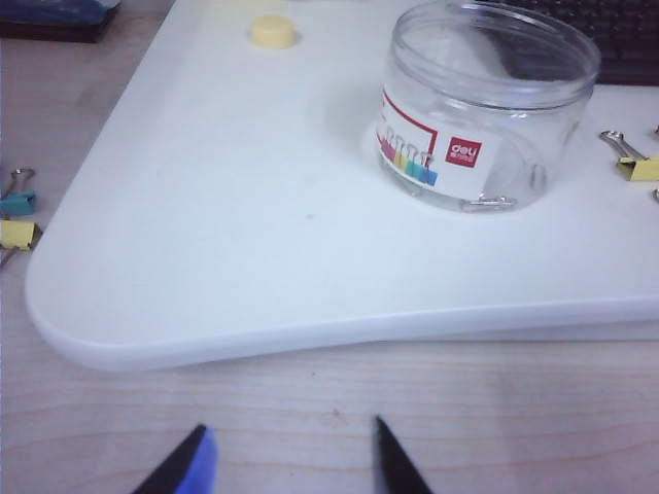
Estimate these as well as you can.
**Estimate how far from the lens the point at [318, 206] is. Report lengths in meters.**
0.231 meters

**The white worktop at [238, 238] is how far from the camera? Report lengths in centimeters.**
21.3 centimeters

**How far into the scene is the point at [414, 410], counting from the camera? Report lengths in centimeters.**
22.1 centimeters

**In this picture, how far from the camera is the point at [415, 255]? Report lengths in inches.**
8.3 inches

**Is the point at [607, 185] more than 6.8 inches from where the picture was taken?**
yes

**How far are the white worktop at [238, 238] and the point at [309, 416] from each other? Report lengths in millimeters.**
88 millimeters

